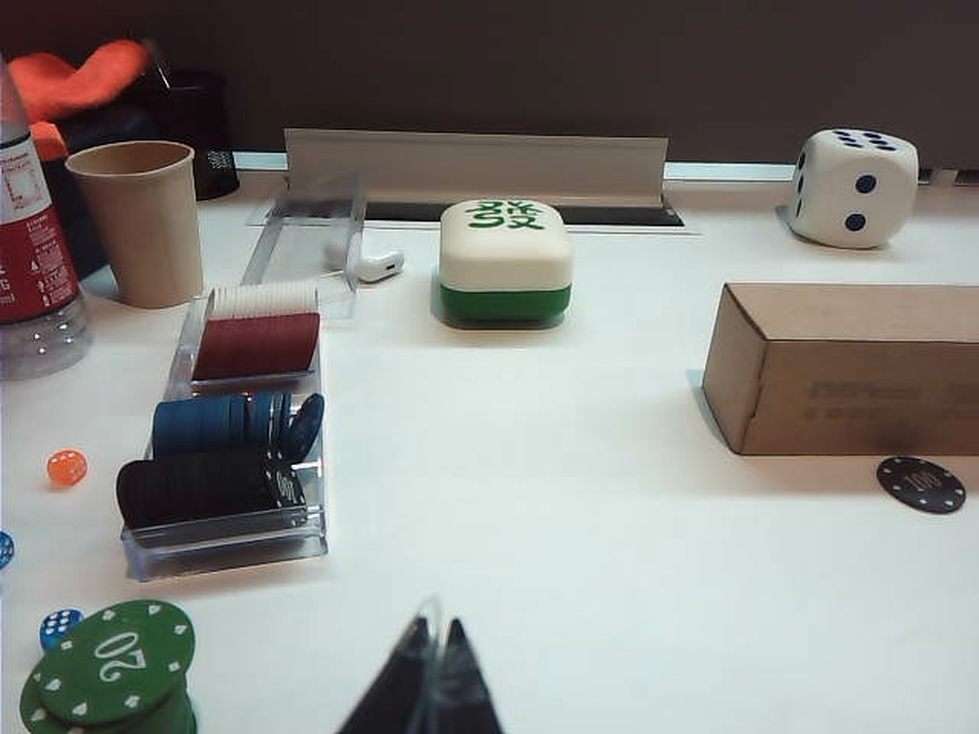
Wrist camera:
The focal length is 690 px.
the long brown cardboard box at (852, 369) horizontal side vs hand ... right
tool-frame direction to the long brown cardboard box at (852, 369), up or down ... down
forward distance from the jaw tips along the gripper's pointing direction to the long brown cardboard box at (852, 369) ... 0.226 metres
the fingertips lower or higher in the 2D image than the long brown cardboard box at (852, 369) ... lower
